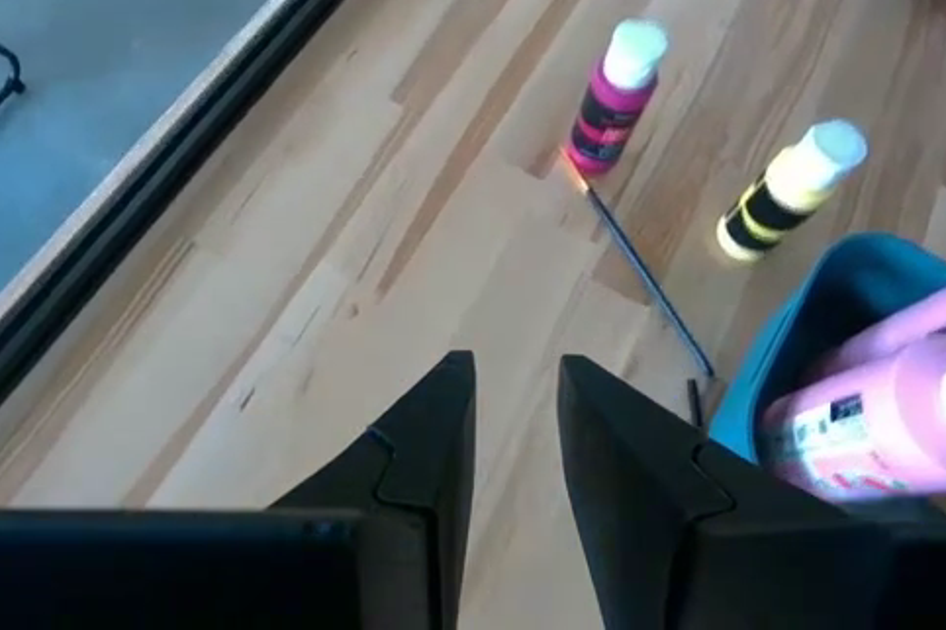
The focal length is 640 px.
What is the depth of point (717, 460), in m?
0.068
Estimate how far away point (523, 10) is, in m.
0.442
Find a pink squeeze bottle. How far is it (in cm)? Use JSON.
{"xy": [925, 423], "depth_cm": 19.9}
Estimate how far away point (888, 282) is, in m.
0.311
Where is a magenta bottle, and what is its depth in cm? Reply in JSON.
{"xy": [621, 83], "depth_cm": 32.1}
